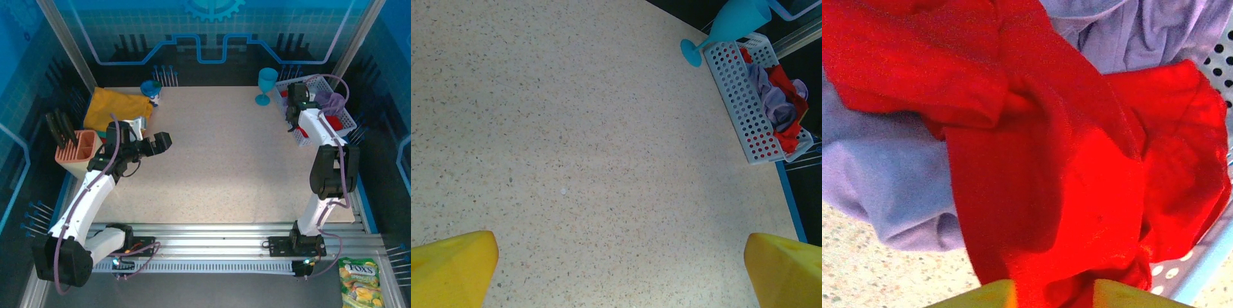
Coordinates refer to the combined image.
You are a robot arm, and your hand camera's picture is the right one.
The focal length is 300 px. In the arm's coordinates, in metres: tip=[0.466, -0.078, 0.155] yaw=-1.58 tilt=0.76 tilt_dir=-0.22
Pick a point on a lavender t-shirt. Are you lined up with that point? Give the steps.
Lavender t-shirt: pixel (875, 174)
Where the gripper would land if lowered vertically: (1044, 291)
Offset right in the image ≈ -0.062 m
Offset up in the image ≈ 0.041 m
Image right, in the arm's axes = (cos(yaw), sin(yaw)) = (cos(-1.58), sin(-1.58)) = (-0.009, -1.000)
Image up, in the arm's axes = (-sin(yaw), cos(yaw)) = (1.000, -0.009)
Move = offset right × image right + offset up × image up = -0.062 × (-0.009, -1.000) + 0.041 × (1.000, -0.009) = (0.042, 0.062) m
New position = tip + move = (0.466, -0.078) + (0.042, 0.062) = (0.508, -0.016) m
Distance to move = √(0.042² + 0.062²) = 0.075 m
Lined up (within 0.02 m)? 0.075 ≥ 0.02, so no
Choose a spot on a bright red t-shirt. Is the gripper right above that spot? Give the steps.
Bright red t-shirt: pixel (1064, 174)
Where the gripper would land if lowered vertically: (1044, 291)
Offset right in the image ≈ 0.002 m
Offset up in the image ≈ 0.037 m
Image right, in the arm's axes = (cos(yaw), sin(yaw)) = (cos(-1.58), sin(-1.58)) = (-0.009, -1.000)
Image up, in the arm's axes = (-sin(yaw), cos(yaw)) = (1.000, -0.009)
Move = offset right × image right + offset up × image up = 0.002 × (-0.009, -1.000) + 0.037 × (1.000, -0.009) = (0.037, -0.002) m
New position = tip + move = (0.466, -0.078) + (0.037, -0.002) = (0.503, -0.080) m
Distance to move = √(0.037² + (-0.002)²) = 0.037 m
Lined up (within 0.02 m)? 0.037 ≥ 0.02, so no
